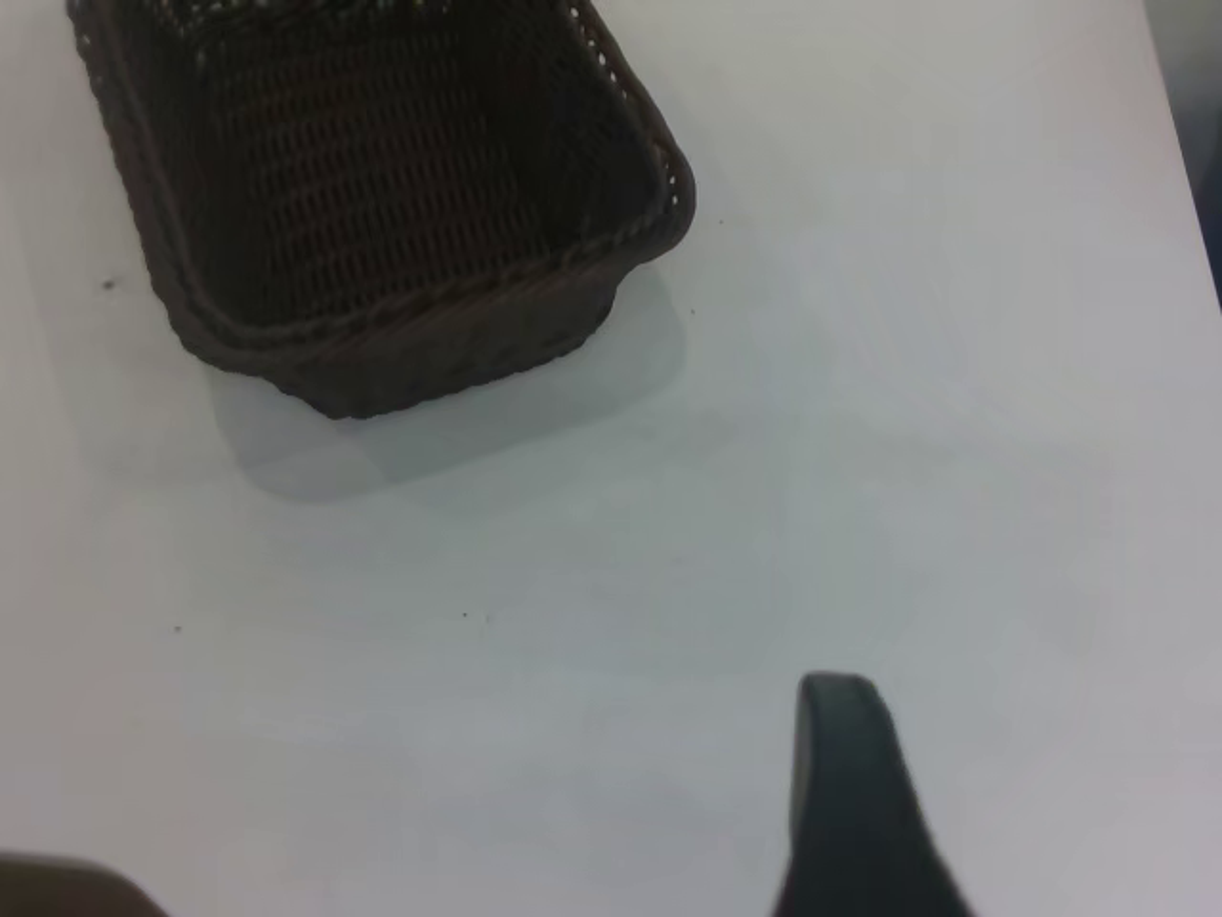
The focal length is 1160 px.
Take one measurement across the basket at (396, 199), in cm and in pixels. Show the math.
Real span ≈ 20.0 cm
Opposite edges: (132, 208), (694, 208)
Span in pixels = 694 − 132 = 562 px
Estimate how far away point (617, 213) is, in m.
0.474
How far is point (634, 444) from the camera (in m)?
0.497
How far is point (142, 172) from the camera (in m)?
0.414
